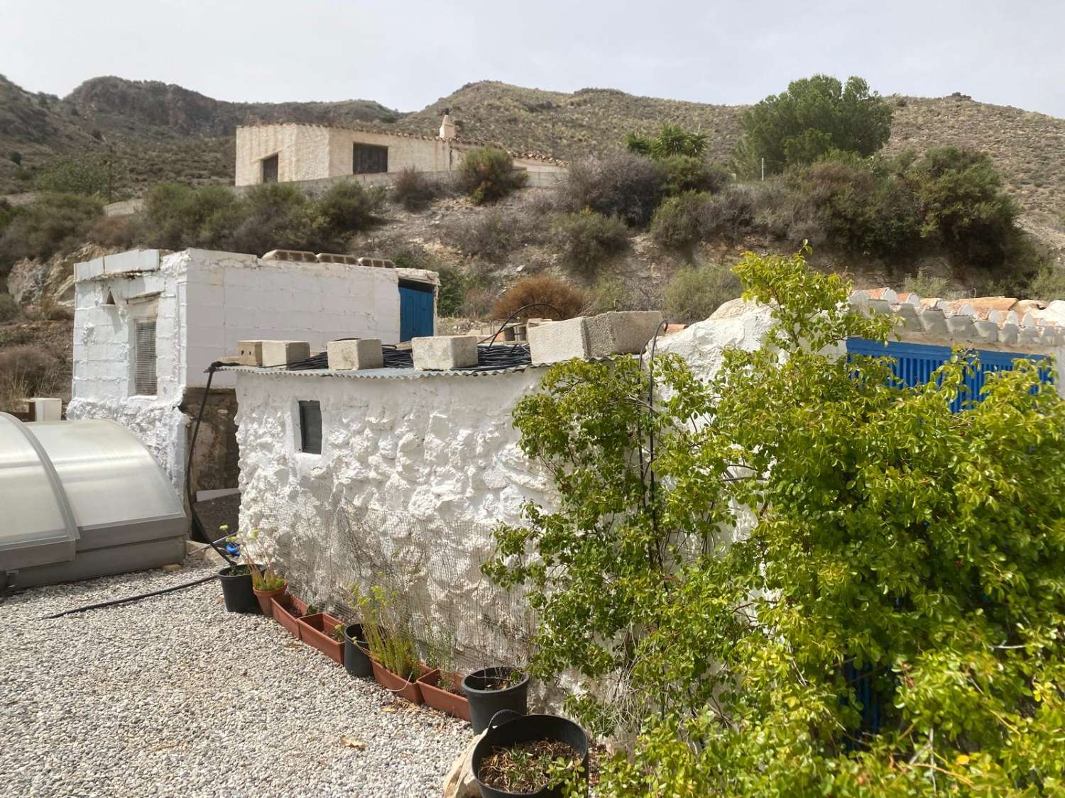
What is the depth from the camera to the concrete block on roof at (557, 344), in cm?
423.0
